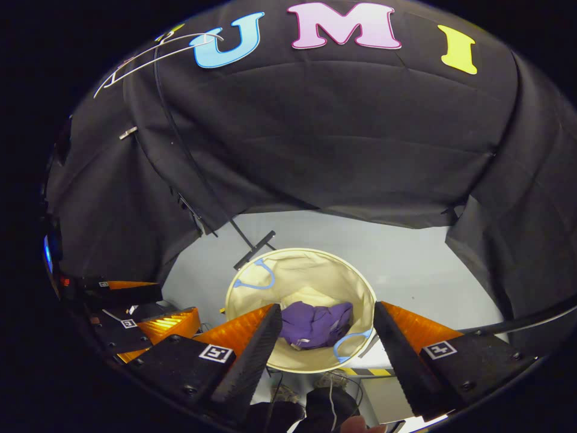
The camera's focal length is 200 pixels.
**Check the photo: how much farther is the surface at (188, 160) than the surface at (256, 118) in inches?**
9.5

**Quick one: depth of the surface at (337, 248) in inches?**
40.4

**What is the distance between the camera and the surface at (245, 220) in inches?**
51.4

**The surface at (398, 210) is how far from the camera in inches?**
37.1

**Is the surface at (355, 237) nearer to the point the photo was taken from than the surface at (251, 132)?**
nope

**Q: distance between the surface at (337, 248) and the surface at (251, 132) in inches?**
31.3

